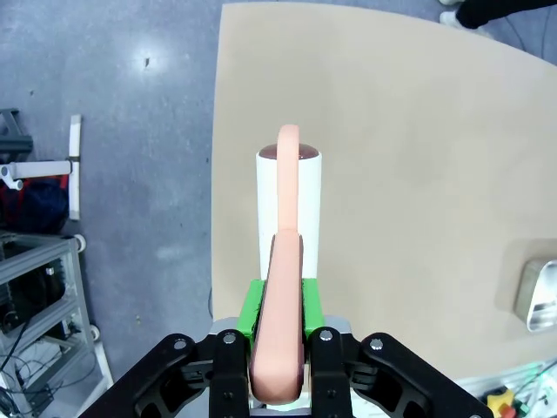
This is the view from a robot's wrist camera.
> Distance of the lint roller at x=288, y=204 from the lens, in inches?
6.9 in.
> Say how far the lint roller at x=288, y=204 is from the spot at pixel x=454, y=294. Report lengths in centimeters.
40.1 cm.
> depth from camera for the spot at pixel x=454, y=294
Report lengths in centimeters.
43.7 cm.
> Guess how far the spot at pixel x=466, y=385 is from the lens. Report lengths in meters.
0.625 m.
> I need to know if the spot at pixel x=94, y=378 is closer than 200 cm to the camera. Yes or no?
Yes.
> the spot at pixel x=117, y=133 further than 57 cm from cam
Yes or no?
Yes.
